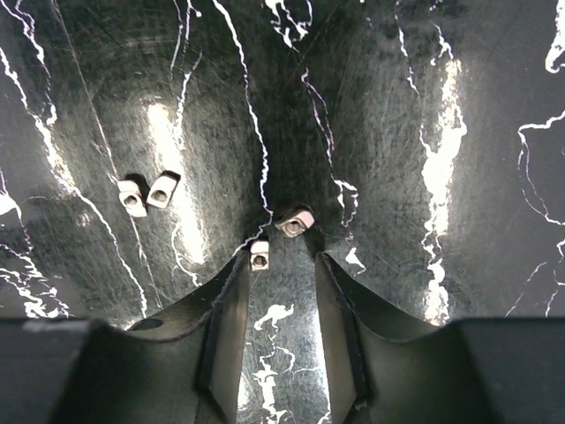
Prompt: is the table located at column 424, row 106 behind the surface at column 116, row 251 depth-wise
Response: nope

Prompt: is the surface at column 288, row 67 behind the surface at column 270, row 215 depth-wise
Response: nope

Prompt: Need depth of the surface at column 45, row 158 from the camera. Use m. Reply in plain English.
Response: Its depth is about 0.130 metres.

Prompt: The surface at column 306, row 190 — depth? Use m. Reply in plain English.
Response: Looks like 0.138 metres.

Prompt: How far back from the lens is the surface at column 81, row 116? Use m. Reply in plain English.
Response: Roughly 0.123 metres.

Prompt: I'd like the distance from the camera to the surface at column 422, row 130. Use m. Reply in plain English.
Response: The depth is 0.128 metres.

Prompt: How distant is the surface at column 270, row 215 from the table located at column 424, row 106? Use m. Reply in plain English.
Response: That's roughly 0.071 metres.

